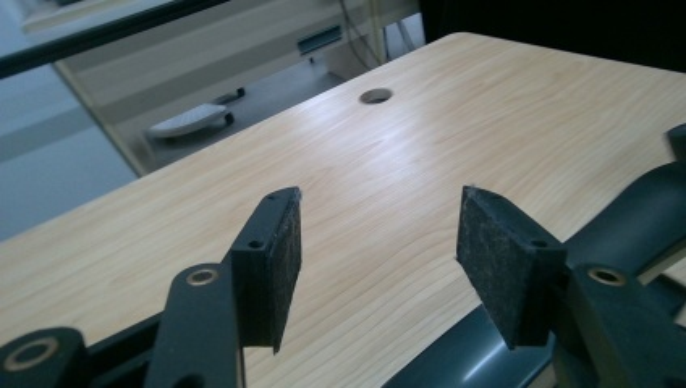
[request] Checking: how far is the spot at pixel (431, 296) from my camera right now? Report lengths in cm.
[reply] The camera is 26 centimetres from the spot at pixel (431, 296).
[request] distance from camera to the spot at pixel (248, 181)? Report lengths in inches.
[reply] About 17 inches from the camera.
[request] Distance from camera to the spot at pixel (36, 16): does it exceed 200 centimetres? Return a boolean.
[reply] False
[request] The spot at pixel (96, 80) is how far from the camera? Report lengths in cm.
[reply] It's roughly 117 centimetres from the lens.
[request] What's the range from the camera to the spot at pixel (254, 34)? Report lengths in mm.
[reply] Around 1382 millimetres.
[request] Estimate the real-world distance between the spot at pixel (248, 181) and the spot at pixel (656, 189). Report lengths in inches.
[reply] Approximately 15 inches.
